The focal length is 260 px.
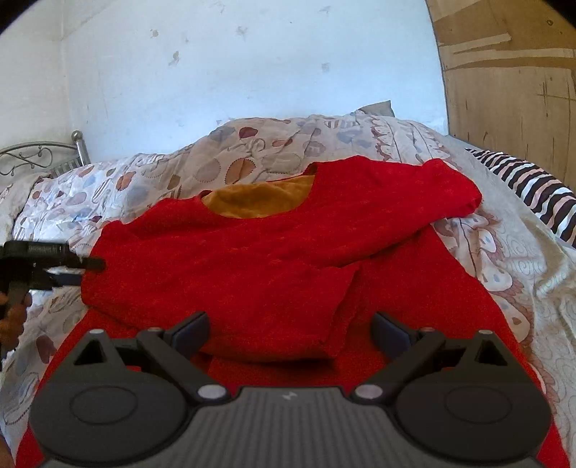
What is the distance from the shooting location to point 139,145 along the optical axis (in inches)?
54.47

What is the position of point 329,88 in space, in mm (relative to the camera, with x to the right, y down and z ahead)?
(193, -801, 1138)

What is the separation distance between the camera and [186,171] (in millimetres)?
501

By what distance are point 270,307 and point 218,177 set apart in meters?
0.35

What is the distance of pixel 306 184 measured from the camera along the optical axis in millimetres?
362

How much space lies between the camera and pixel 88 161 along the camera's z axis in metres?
1.44

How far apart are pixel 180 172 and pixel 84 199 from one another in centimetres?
33.3

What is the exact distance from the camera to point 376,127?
1.639ft

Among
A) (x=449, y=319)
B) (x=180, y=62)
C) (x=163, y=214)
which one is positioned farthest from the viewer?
(x=180, y=62)

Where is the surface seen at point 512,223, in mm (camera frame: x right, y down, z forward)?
(251, -30, 225)

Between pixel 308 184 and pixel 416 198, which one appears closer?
pixel 416 198

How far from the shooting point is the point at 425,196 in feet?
0.82

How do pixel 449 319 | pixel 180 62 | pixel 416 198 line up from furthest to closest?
pixel 180 62 → pixel 416 198 → pixel 449 319

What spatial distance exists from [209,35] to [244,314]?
1.51 meters

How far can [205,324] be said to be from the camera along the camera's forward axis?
0.12 m

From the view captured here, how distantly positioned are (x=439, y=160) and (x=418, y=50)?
3.847 feet

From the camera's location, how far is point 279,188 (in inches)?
14.02

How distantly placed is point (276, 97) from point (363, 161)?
41.80 inches

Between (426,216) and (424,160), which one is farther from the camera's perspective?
(424,160)

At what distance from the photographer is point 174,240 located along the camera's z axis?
0.28 metres

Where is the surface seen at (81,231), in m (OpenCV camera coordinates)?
(-0.464, -0.041, 0.459)

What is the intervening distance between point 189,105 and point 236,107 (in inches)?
11.05

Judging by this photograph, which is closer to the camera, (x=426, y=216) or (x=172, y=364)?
(x=172, y=364)
